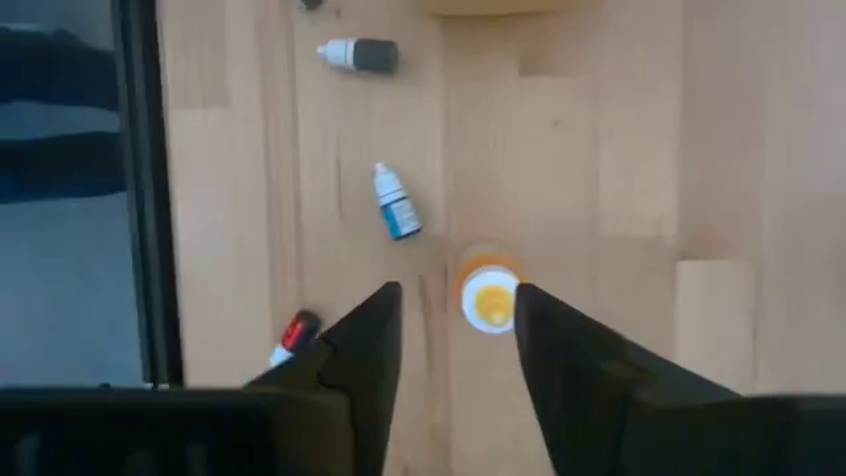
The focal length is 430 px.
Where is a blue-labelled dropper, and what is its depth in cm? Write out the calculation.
Pixel: (394, 209)
Edge pixels: (379, 162), (407, 234)
Size in pixels = √((407 − 379)² + (234 − 162)²) = 77 px
Real size ≈ 4.8 cm
Depth = focal length × real size ÷ size in pixels = 430 × 4.8 ÷ 77 = 26.8 cm
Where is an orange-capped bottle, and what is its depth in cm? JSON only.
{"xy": [489, 300], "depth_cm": 17.1}
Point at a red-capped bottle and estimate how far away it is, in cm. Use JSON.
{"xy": [292, 335], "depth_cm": 27.2}
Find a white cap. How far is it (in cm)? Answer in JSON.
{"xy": [337, 53], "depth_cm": 25.7}
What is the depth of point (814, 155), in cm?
24.7
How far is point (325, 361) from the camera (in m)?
0.066
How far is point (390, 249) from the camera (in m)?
0.278
